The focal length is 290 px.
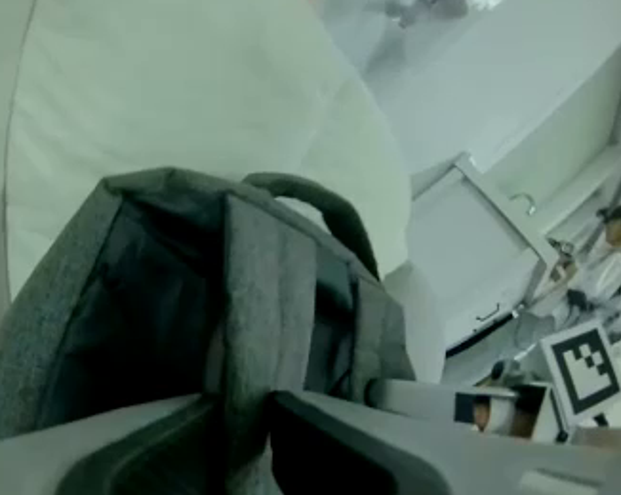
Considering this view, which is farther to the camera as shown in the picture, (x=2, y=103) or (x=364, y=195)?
(x=364, y=195)

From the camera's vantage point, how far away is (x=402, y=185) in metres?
0.355

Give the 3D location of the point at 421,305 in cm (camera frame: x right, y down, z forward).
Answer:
(15.8, 8.0, 40.2)

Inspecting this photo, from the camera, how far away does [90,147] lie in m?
0.118

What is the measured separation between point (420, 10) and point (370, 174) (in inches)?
10.66

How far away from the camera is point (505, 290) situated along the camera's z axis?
1.009 meters

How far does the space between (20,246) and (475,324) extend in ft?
5.185

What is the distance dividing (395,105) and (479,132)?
1.505ft

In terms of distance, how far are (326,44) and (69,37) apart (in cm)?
20.0

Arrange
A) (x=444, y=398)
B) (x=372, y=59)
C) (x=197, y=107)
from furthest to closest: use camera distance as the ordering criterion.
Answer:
(x=372, y=59) → (x=444, y=398) → (x=197, y=107)

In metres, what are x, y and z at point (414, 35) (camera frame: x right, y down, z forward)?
(0.161, -0.302, 0.365)

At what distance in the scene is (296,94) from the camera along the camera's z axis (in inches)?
8.01

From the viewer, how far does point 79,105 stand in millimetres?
108

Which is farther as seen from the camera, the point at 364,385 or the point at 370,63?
the point at 370,63

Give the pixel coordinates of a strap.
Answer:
(260,311)

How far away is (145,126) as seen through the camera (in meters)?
0.133

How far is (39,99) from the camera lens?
9.4 cm

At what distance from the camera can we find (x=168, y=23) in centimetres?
12.4
